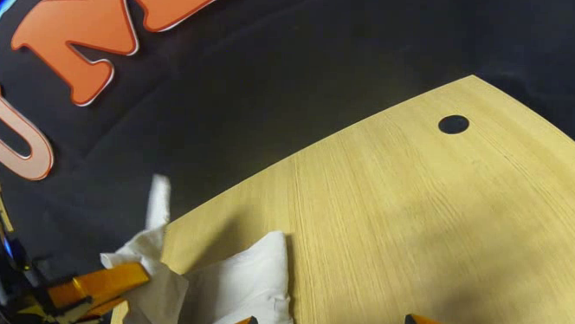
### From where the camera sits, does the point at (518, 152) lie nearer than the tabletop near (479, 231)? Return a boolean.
false

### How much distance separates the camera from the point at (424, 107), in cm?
50.6cm

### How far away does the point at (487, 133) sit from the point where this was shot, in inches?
14.3in

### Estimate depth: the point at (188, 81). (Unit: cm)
46.9cm

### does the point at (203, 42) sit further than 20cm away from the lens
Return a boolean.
true

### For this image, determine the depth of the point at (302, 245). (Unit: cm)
41.2cm

